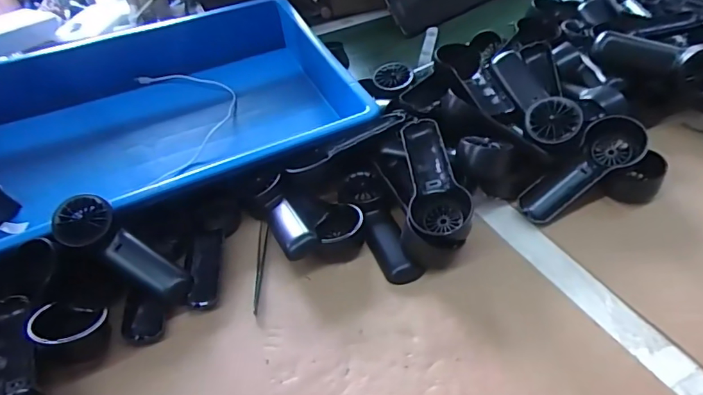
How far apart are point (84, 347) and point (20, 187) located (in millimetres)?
299

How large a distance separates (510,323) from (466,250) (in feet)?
0.301

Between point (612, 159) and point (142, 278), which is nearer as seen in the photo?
point (142, 278)

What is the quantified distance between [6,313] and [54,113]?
38.0cm

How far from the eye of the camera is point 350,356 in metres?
0.421

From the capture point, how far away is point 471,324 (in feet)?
1.434

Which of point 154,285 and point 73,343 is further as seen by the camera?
point 154,285

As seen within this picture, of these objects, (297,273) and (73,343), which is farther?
(297,273)

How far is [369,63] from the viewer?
34.26 inches

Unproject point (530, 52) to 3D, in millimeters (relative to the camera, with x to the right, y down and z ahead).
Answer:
(215, -173, 584)

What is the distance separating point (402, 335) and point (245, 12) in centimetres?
60.7

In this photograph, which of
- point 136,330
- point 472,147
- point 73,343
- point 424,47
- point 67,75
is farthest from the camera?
point 424,47

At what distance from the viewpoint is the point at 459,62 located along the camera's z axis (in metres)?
0.630

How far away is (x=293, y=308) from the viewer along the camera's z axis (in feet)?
1.517

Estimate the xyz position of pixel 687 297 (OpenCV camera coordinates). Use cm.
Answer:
(31.2, 9.4, 44.1)

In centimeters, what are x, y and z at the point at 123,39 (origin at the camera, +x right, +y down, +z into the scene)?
(-36.2, -25.0, 75.5)

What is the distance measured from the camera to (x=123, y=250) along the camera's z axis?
46.4 centimetres

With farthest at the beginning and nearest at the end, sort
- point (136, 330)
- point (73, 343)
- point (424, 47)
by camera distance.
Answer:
point (424, 47) → point (136, 330) → point (73, 343)

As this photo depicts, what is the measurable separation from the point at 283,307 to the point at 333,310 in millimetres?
51

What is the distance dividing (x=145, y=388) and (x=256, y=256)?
0.544 feet

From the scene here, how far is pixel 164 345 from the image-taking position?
0.449m

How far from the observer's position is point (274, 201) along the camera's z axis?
0.533 metres

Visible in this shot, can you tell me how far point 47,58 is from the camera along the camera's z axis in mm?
716
